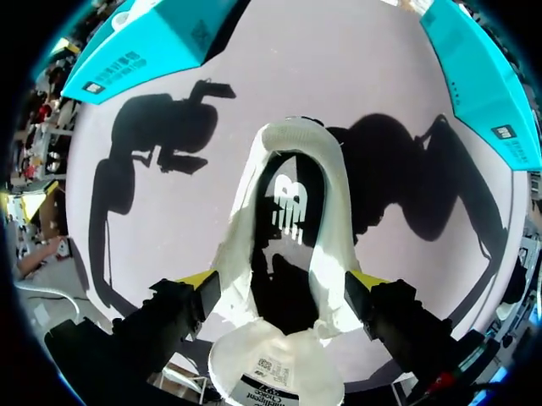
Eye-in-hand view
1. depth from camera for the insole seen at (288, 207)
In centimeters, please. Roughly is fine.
16cm, roughly.
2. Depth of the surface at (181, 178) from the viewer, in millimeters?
It's roughly 201mm from the lens.
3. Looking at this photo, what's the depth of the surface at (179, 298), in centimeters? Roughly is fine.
Maybe 6cm.
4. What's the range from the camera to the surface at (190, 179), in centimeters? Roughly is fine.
It's about 20cm away.
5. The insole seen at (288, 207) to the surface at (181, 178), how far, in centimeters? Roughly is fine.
~15cm
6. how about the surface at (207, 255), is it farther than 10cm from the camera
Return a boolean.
true
